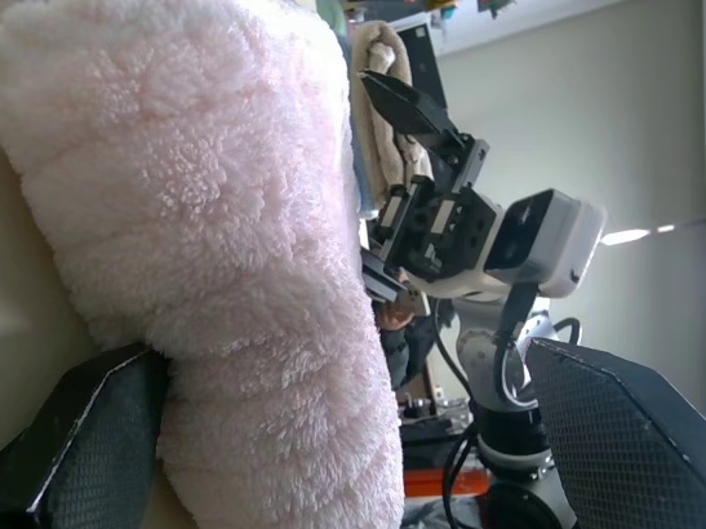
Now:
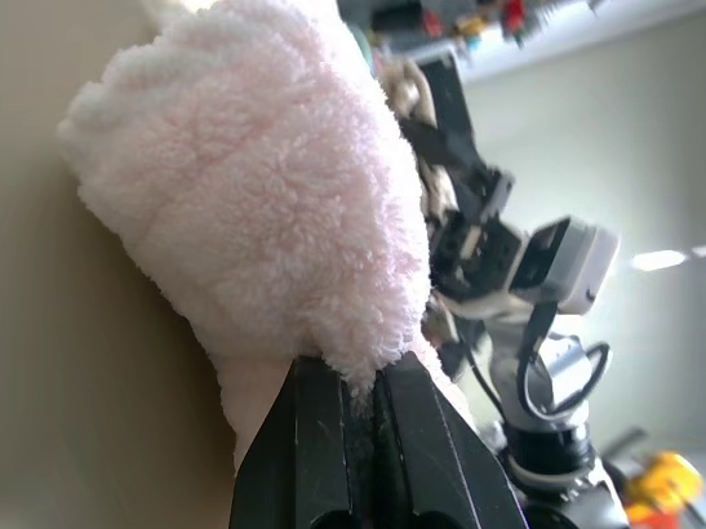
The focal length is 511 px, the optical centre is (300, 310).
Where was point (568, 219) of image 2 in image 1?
[551, 193]
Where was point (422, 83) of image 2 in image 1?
[399, 47]
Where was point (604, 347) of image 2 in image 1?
[575, 323]
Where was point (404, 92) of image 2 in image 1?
[380, 55]
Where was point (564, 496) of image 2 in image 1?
[533, 474]
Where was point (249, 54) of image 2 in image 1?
moved
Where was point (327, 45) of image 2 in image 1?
moved
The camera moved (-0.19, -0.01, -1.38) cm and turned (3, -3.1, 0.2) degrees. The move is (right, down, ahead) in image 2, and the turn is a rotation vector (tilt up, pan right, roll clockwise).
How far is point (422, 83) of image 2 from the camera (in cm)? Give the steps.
Match in image 1: (399, 47)
Lens distortion: small
With the camera's turn undone = (399, 47) rotated by (-3, 3.1, -0.2) degrees = (424, 77)
Shift in y = 77 - 83 = -6 px, too small to triangulate
Depth by eye ≈ 43.4 cm
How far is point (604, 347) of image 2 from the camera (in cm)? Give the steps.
Match in image 1: (575, 323)
Lens distortion: small
With the camera's turn undone = (575, 323) rotated by (-3, 3.1, -0.2) degrees = (613, 350)
Shift in x = 613 - 604 = 9 px, too small to triangulate
Depth by eye ≈ 34.8 cm
